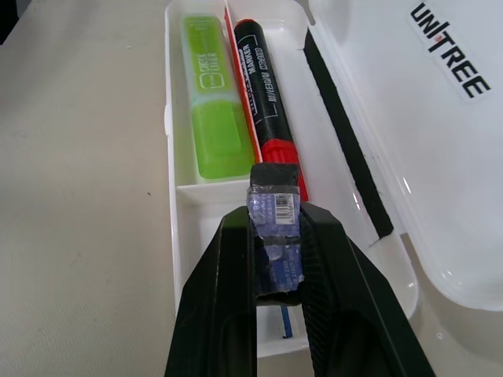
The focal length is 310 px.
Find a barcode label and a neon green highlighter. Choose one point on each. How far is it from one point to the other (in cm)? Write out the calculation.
Barcode label: pixel (285, 212), depth ≈ 9.0 cm
Neon green highlighter: pixel (224, 151), depth ≈ 13.9 cm
Offset in the image plane ≈ 3.2 cm
Depth offset = 13.9 − 9.0 = 4.9 cm
Straight-line distance = √(offset in the image plane² + depth offset²) = √(3.2² + 4.9²) = 5.9 cm
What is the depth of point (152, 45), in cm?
20.1
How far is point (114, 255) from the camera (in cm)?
13.5
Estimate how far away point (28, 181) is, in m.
0.148
